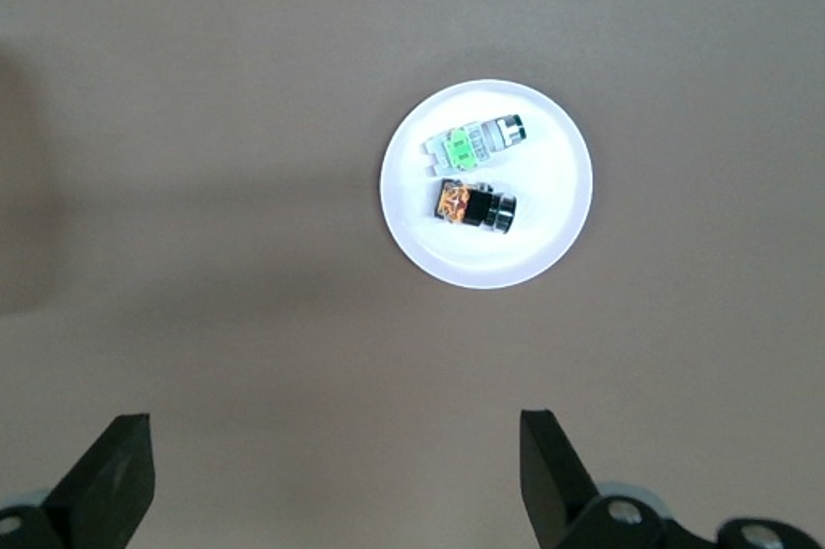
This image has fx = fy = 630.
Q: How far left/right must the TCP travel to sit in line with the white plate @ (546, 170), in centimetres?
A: right 16.6 centimetres
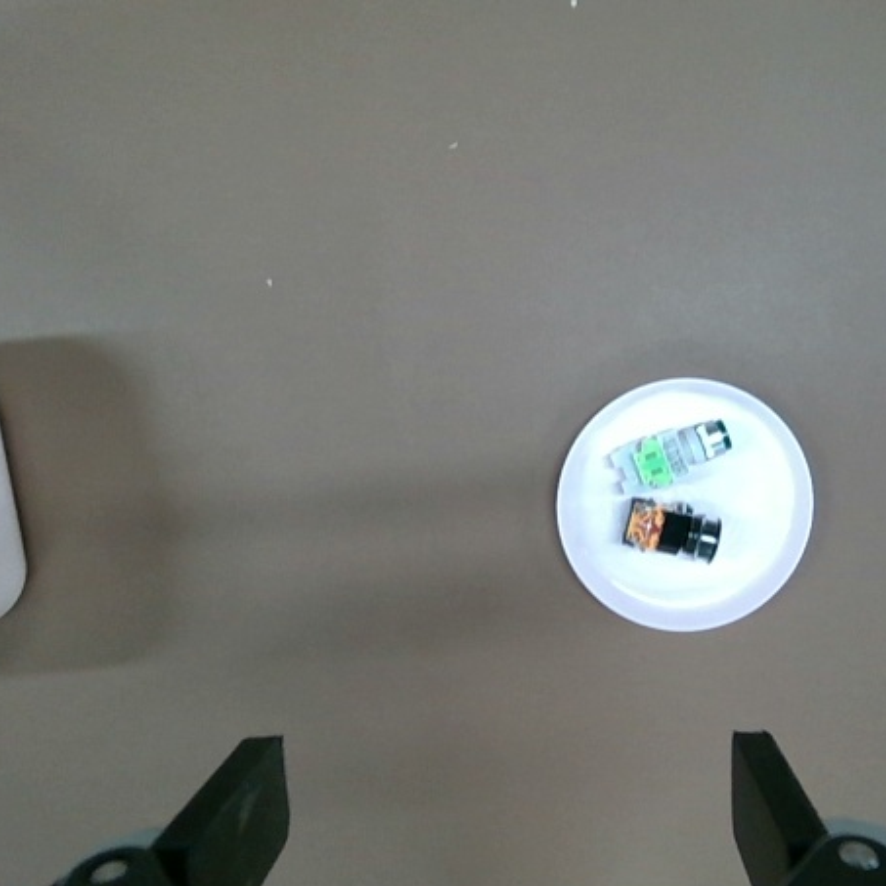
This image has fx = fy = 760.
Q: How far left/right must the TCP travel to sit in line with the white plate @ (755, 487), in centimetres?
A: right 16.1 centimetres
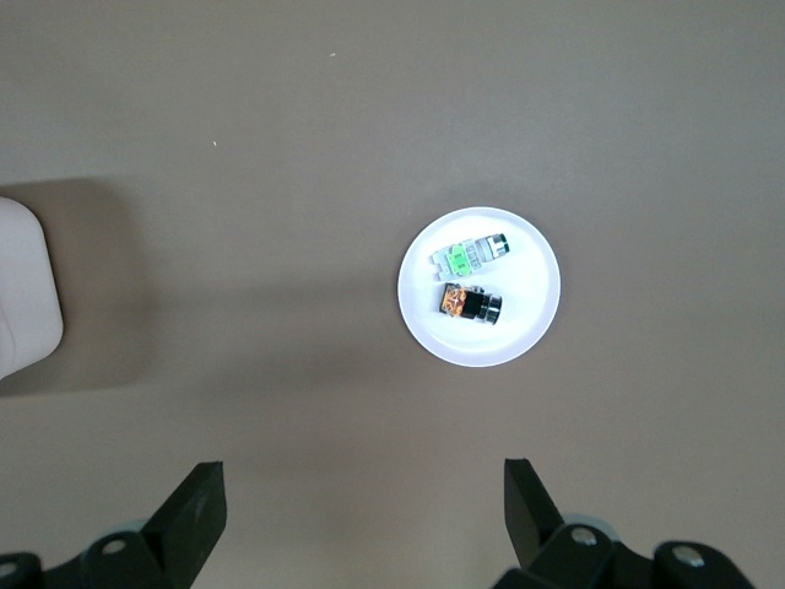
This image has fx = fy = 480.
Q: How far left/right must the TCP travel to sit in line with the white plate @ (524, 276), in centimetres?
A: right 16.5 centimetres
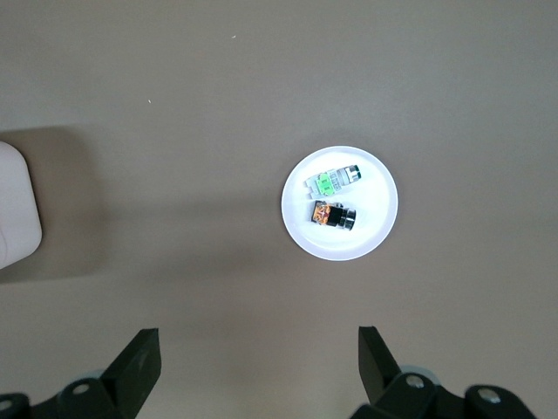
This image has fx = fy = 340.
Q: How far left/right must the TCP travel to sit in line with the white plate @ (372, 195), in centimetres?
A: right 16.4 centimetres
